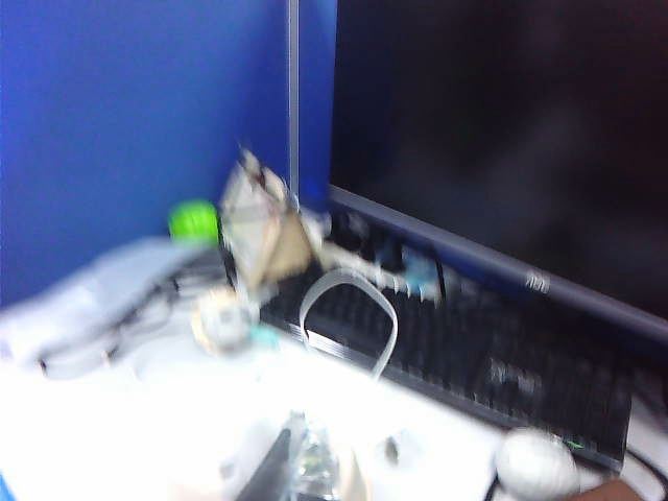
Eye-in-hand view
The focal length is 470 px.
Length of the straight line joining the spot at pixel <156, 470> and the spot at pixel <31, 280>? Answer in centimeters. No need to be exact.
36 centimeters.
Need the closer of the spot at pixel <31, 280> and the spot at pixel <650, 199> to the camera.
The spot at pixel <650, 199>.
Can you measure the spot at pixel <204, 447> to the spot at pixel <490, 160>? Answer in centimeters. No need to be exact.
38 centimeters.
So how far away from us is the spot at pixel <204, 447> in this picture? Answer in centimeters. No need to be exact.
40 centimeters.
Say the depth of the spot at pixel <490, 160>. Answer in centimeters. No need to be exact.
49 centimeters.
